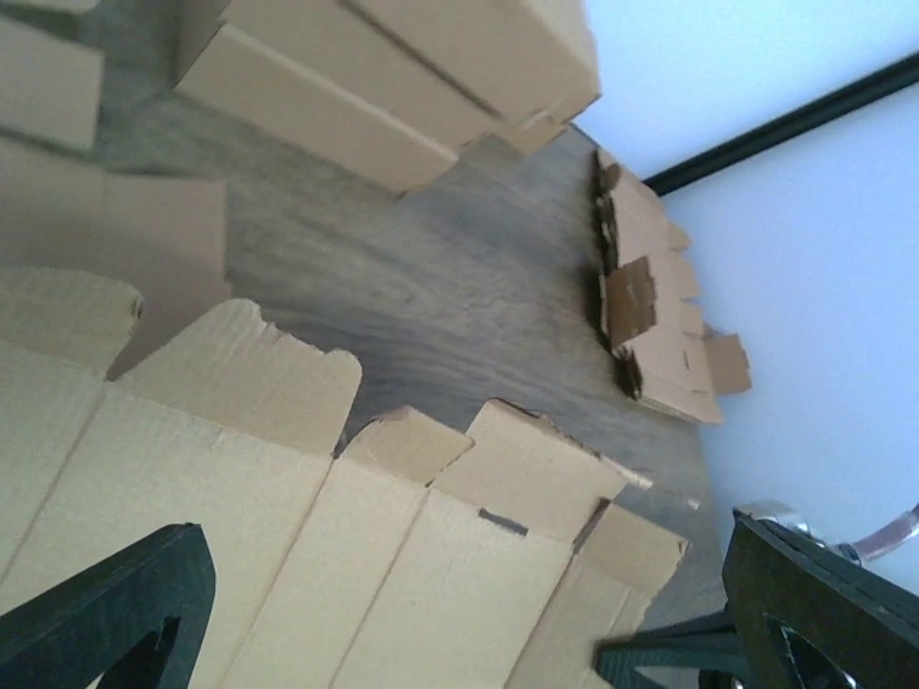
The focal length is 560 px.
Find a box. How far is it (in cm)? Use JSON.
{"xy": [675, 365], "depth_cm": 77.3}
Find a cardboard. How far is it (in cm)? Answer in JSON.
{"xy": [49, 75], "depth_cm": 26.9}
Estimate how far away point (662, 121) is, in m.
0.81
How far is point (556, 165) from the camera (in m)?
0.69
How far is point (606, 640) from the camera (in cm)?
29.1
